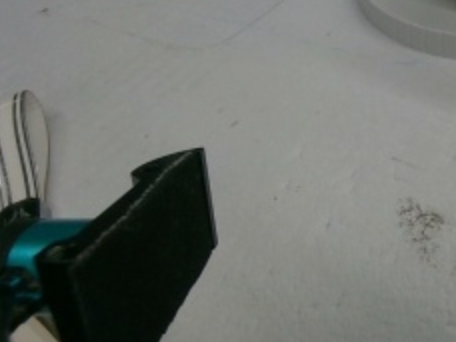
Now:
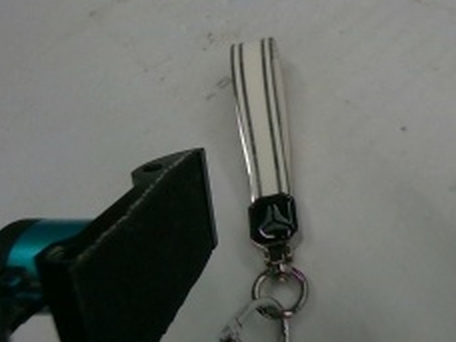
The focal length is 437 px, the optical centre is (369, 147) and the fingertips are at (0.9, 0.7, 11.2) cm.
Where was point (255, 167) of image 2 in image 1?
[6, 186]
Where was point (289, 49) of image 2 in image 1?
[58, 101]
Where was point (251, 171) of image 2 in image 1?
[2, 190]
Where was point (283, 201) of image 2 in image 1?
[28, 202]
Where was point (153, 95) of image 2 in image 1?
out of view
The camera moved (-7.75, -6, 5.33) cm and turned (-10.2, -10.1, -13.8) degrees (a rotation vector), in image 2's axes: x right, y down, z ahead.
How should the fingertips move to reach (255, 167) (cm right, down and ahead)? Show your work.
In image 1: (6, 186)
Lens distortion: small
Without the rotation = (6, 186) rotated by (10.2, 10.1, 13.8) degrees = (126, 38)
Disparity in x = 126 - 255 = -129 px
Pixels from centre = 126 - 369 = -243 px
Depth = (focal length * move right - pixels from centre * move ahead) / disparity = (437 * (-7.75) - (-243) * 5.33) / (-129) = (-3386.75 - (-1295.19)) / (-129) = -2091.56 / (-129) = 16.2 cm
Right of the camera = (x - centre x) * depth / focal length = (255 - 369) * 16.2 / 437 = -4.2 cm
Down from the camera = (y - centre y) * depth / focal length = (167 - 147) * 16.2 / 437 = 0.7 cm
Offset = (right, down, depth) - fingertips = (-4.2, 0.7, 16.2) - (0.9, 0.7, 11.2) = (-5.1, 0.0, 5.0) cm
Would the fingertips close on that exact spot? no
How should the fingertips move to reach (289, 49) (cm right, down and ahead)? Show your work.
In image 1: (58, 101)
Lens distortion: small
Without the rotation = (58, 101) rotated by (10.2, 10.1, 13.8) degrees = (177, -32)
Disparity in x = 177 - 289 = -112 px
Pixels from centre = 177 - 369 = -192 px
Depth = (focal length * move right - pixels from centre * move ahead) / disparity = (437 * (-7.75) - (-192) * 5.33) / (-112) = (-3386.75 - (-1023.36)) / (-112) = -2363.39 / (-112) = 21.1 cm
Right of the camera = (x - centre x) * depth / focal length = (289 - 369) * 21.1 / 437 = -3.9 cm
Down from the camera = (y - centre y) * depth / focal length = (49 - 147) * 21.1 / 437 = -4.7 cm
Offset = (right, down, depth) - fingertips = (-3.9, -4.7, 21.1) - (0.9, 0.7, 11.2) = (-4.8, -5.4, 9.9) cm
Would the fingertips close on that exact spot? no
